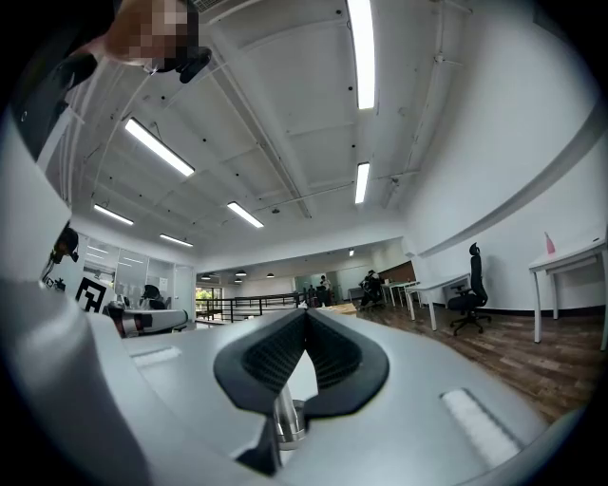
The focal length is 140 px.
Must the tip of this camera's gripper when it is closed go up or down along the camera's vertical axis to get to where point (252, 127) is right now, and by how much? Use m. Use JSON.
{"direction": "up", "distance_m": 1.760}

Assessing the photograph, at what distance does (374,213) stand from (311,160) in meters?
2.558

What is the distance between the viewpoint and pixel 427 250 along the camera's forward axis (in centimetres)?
277.2

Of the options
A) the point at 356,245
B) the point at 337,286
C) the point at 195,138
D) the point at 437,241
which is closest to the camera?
the point at 195,138

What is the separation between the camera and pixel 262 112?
61.98 inches

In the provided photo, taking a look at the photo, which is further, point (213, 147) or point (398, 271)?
point (398, 271)

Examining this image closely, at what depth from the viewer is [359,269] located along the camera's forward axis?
5.200 meters

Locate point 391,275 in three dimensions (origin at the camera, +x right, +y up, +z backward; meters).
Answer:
(3.270, -1.434, -5.103)

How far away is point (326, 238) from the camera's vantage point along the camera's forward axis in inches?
167.59

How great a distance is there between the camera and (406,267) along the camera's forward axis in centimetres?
396.4

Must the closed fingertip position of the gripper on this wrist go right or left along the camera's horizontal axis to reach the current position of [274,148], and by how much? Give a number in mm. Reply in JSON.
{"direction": "left", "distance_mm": 584}

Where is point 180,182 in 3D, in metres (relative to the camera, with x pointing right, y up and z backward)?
(-3.050, 1.356, -2.576)

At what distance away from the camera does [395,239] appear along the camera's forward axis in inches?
151.93

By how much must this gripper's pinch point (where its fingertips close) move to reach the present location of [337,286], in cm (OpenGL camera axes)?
(108.9, -172.1, -511.2)

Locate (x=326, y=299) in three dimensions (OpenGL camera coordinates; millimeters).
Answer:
(500, -1761, -3985)

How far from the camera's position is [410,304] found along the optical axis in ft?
8.225

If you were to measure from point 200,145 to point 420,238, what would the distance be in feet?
16.835

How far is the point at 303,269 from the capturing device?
5537 millimetres

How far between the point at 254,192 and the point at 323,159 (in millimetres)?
1914

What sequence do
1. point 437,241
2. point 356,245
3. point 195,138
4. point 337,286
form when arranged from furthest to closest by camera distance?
point 337,286, point 356,245, point 437,241, point 195,138

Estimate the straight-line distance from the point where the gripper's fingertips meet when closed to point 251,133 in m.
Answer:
2.576

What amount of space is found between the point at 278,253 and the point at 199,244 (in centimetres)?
386.0

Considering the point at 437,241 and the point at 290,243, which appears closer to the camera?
the point at 437,241

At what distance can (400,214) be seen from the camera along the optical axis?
384.9 centimetres

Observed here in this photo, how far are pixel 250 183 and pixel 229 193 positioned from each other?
0.692m

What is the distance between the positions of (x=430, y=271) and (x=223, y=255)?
21.678 feet

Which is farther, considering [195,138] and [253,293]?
[253,293]
